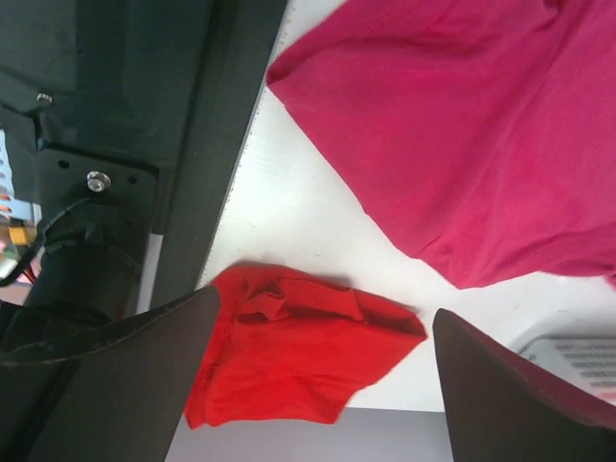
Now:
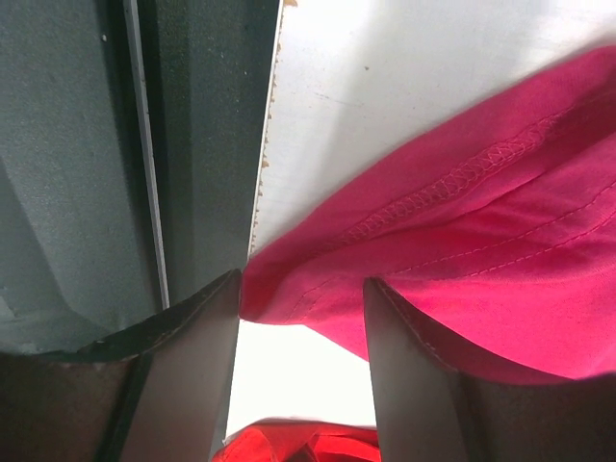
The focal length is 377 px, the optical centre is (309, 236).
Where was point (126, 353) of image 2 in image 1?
on the gripper
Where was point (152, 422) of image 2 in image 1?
on the gripper
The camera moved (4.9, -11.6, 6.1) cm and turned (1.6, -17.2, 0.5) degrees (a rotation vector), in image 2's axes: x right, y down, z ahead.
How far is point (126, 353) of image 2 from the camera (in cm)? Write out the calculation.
In image 1: it moves with the camera, so can't triangulate
Depth ≈ 6.8 cm
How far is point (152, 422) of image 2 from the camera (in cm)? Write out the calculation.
In image 1: it moves with the camera, so can't triangulate
Depth ≈ 6.8 cm
